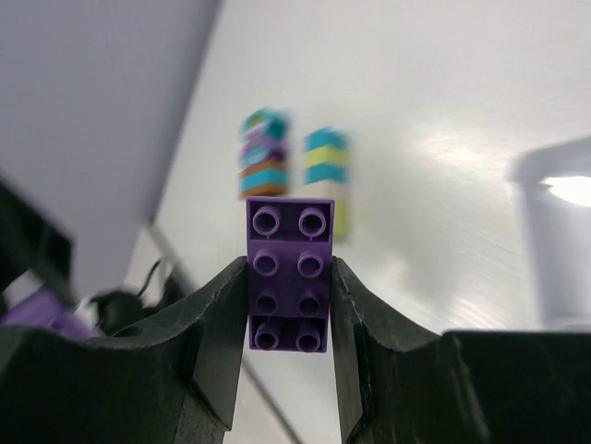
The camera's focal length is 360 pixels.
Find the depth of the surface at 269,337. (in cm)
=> I'd say 14.2 centimeters.
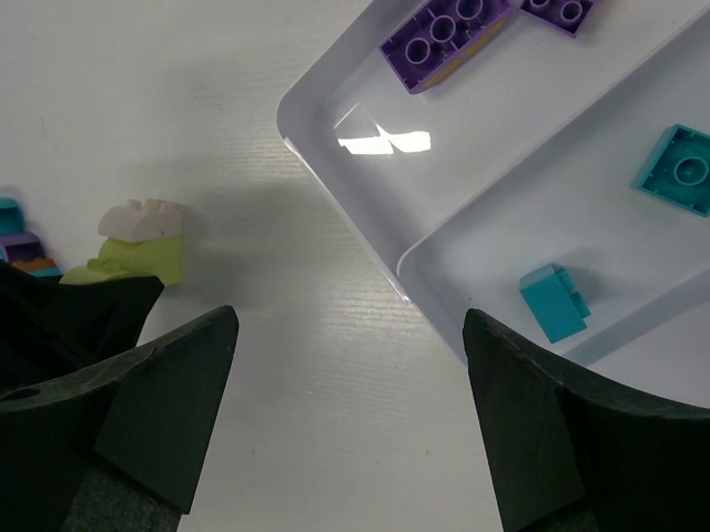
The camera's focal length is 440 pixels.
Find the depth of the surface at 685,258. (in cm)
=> I'd say 21.5 centimeters.
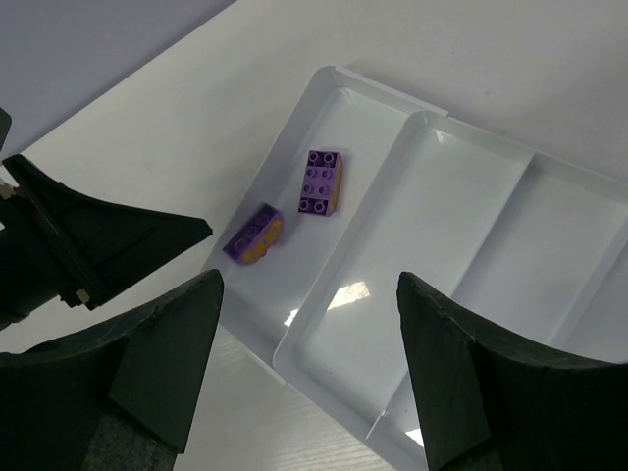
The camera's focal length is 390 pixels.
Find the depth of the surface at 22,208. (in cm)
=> I'd say 22.6 centimeters.
